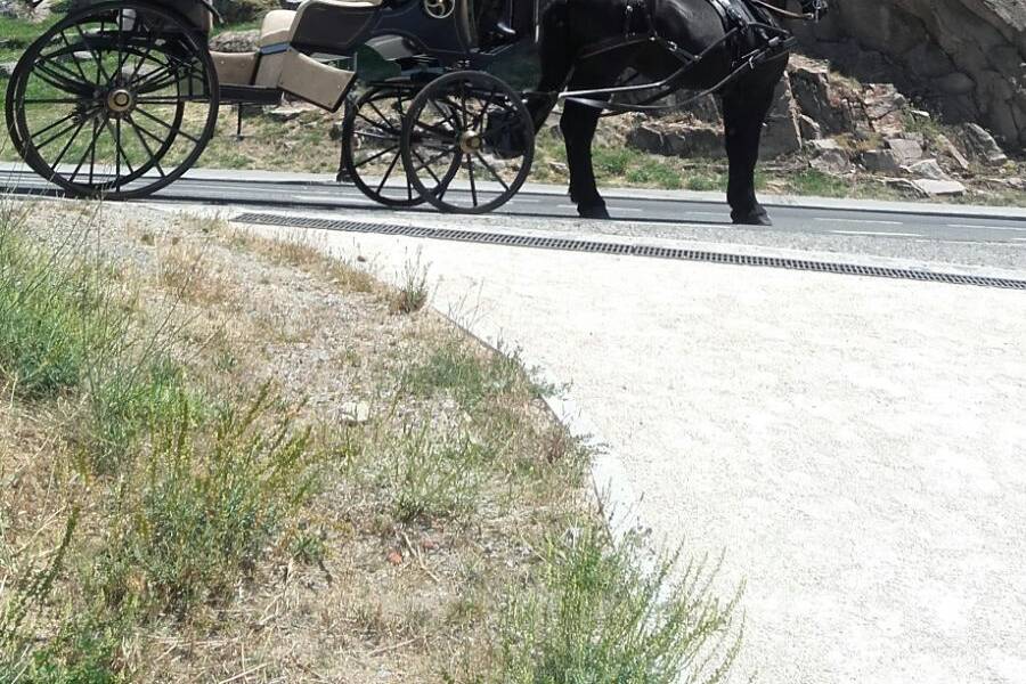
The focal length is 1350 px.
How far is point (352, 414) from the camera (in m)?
5.766
